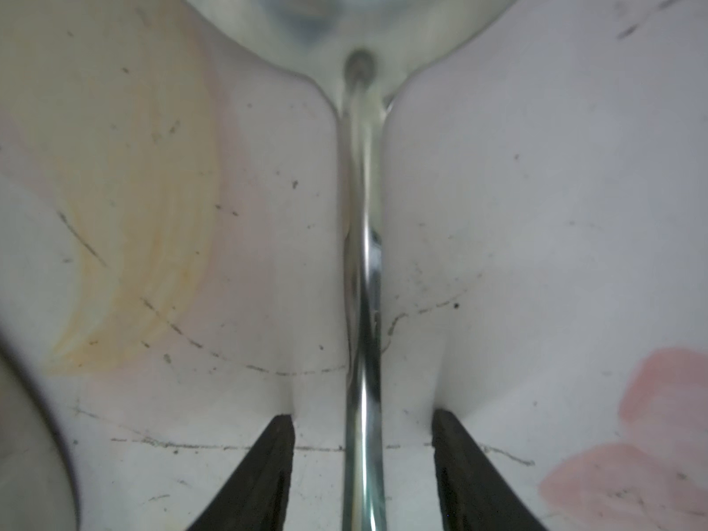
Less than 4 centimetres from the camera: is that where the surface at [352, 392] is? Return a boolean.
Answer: false
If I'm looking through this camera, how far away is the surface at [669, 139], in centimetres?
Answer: 6.6 centimetres
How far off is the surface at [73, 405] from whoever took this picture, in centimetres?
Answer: 11.4 centimetres
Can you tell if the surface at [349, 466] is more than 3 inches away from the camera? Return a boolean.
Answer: true
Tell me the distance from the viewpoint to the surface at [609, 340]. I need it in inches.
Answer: 3.2 inches
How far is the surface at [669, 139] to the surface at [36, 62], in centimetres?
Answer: 15.5 centimetres
